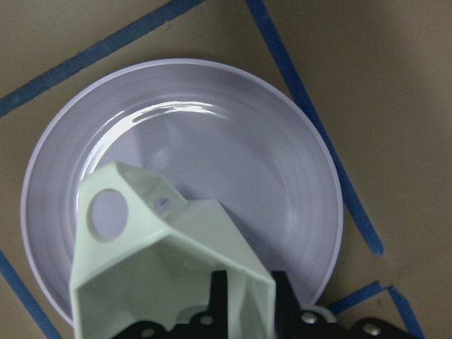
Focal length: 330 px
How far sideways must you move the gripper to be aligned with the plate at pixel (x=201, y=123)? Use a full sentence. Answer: The side-to-side move that centers the gripper on the plate at pixel (x=201, y=123) is 30mm left.
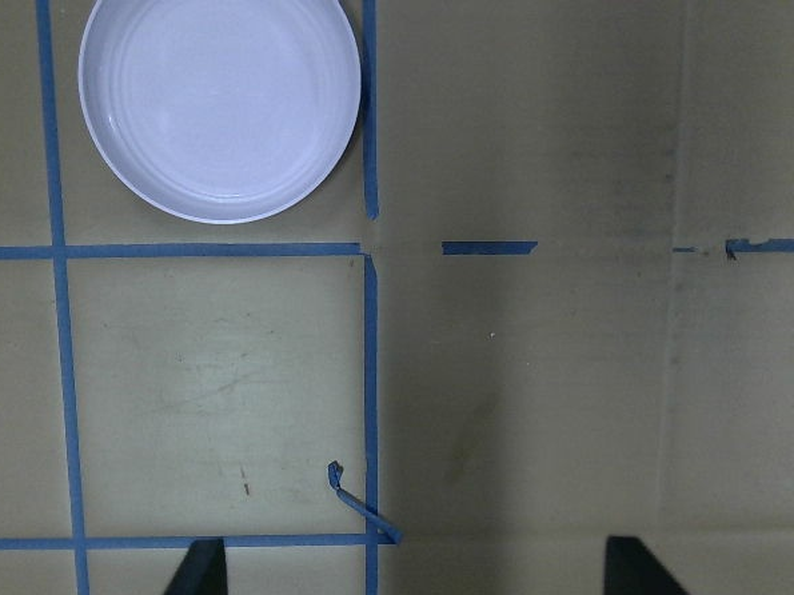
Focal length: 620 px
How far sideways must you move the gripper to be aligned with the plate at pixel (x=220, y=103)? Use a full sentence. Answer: The side-to-side move that centers the gripper on the plate at pixel (x=220, y=103) is 124mm left.
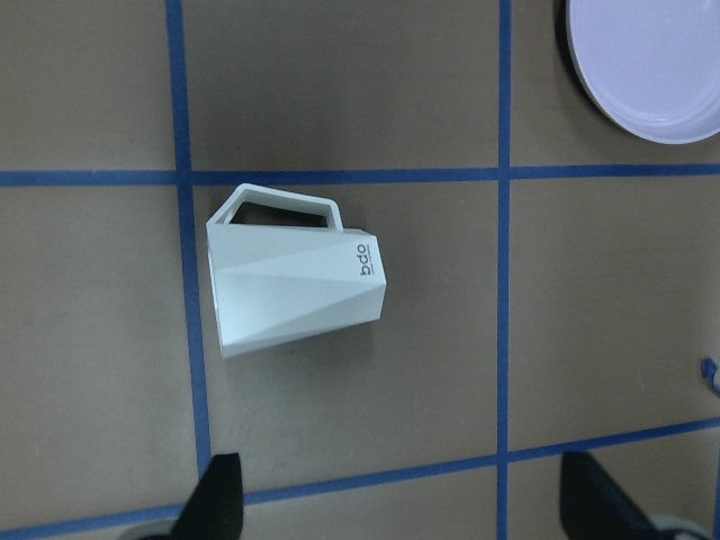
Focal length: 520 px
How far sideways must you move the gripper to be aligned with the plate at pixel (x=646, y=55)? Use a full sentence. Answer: The side-to-side move that centers the gripper on the plate at pixel (x=646, y=55) is 218mm right.
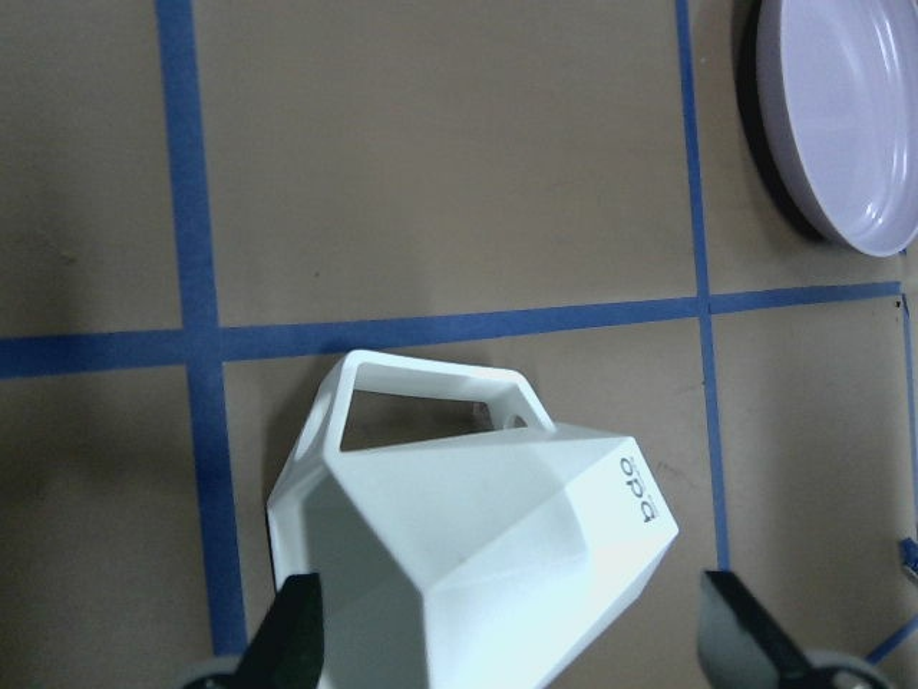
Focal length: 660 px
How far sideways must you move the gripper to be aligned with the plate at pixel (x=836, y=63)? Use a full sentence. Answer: The side-to-side move that centers the gripper on the plate at pixel (x=836, y=63) is 218mm right.
